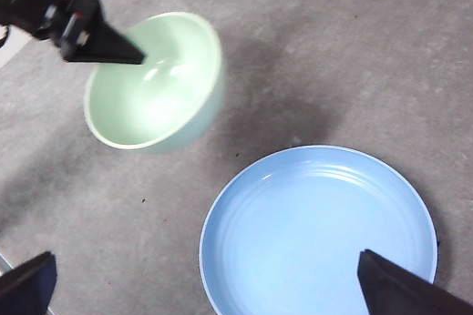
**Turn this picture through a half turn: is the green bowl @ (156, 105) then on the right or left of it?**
right

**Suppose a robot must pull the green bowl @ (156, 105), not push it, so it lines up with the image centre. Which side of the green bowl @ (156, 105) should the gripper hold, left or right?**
right

